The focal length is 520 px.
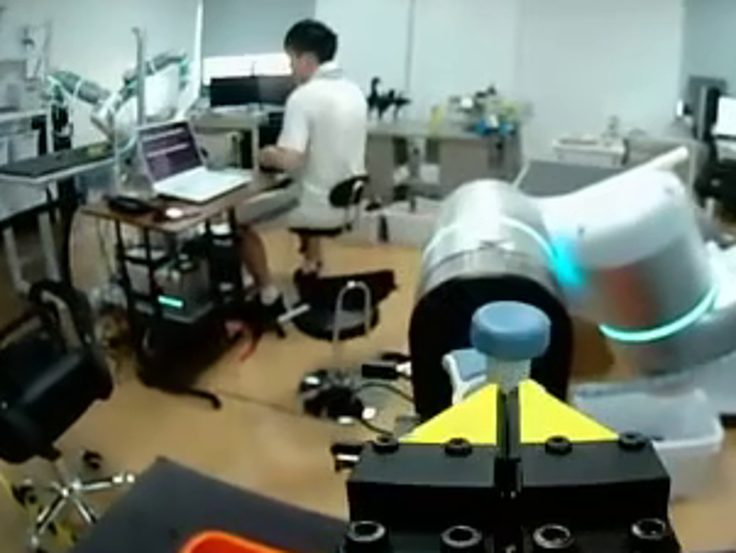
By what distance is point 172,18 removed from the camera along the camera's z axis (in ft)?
17.357

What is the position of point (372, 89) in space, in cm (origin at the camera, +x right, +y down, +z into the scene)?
(0.3, -158.8, 427.3)

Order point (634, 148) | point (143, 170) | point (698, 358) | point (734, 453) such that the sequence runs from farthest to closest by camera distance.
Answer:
1. point (634, 148)
2. point (143, 170)
3. point (734, 453)
4. point (698, 358)

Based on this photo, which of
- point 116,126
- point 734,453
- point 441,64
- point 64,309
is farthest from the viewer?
point 441,64

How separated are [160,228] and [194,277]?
2.924 feet

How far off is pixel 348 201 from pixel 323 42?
0.715m

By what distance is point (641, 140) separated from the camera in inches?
137.12

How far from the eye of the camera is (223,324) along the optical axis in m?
2.492

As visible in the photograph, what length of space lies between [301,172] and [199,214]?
0.696m

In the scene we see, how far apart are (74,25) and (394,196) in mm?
3570

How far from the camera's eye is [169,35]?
5.328 meters

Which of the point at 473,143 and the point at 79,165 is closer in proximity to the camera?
the point at 79,165

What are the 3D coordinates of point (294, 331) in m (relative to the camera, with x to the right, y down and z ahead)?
(-0.359, 0.269, 2.497)

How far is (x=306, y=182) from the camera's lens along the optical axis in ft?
7.425

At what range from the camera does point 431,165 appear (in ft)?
12.256

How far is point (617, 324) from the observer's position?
338 millimetres

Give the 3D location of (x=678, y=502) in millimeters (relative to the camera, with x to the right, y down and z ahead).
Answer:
(888, 749, 1292)

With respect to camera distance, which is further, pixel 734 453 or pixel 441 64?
pixel 441 64

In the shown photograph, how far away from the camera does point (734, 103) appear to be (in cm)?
363.0

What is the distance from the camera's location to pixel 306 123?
2.177 m

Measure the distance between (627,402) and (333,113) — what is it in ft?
5.288

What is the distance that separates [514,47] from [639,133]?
1390 millimetres

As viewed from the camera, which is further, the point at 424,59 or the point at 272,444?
the point at 424,59
